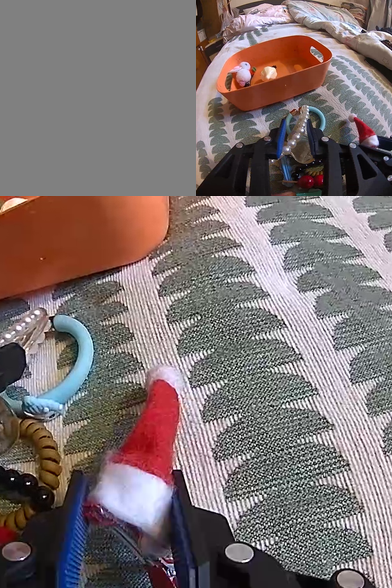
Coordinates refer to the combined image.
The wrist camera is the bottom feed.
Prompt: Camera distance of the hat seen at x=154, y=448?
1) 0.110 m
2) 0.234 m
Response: 1

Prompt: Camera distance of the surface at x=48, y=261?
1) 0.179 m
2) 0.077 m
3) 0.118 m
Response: 1

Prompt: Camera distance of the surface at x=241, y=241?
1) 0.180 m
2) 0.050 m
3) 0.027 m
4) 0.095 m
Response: 1

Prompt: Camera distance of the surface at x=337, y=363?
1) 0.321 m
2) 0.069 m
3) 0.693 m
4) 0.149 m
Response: 4

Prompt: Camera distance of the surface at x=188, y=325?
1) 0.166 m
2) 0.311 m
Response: 1

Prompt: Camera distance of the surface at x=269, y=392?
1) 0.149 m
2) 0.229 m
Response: 1

